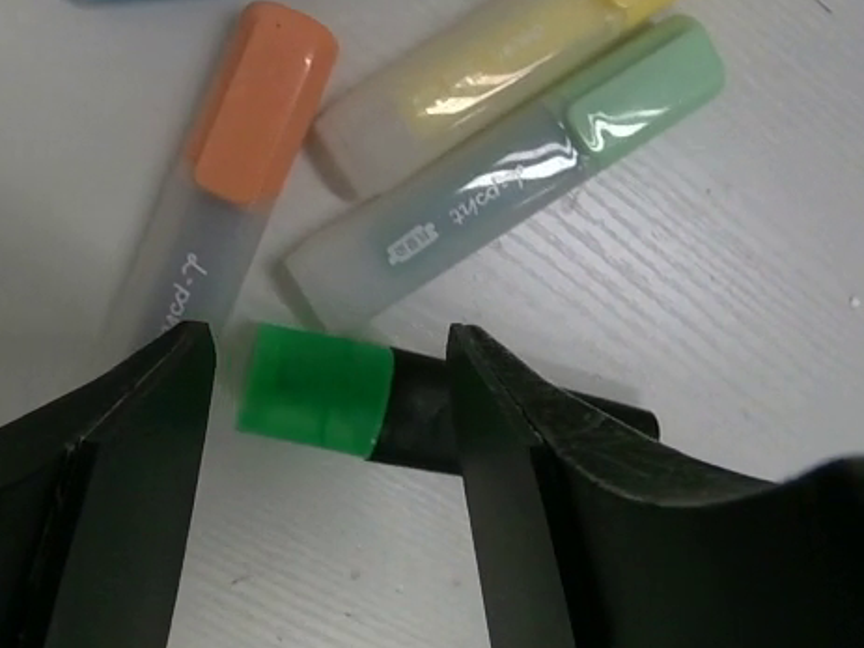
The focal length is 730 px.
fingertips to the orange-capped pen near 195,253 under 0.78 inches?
no
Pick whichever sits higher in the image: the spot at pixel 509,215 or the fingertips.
the spot at pixel 509,215
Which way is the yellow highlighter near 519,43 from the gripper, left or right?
right
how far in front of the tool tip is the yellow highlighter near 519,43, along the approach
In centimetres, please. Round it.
about 7 centimetres
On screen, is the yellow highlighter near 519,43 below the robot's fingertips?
no
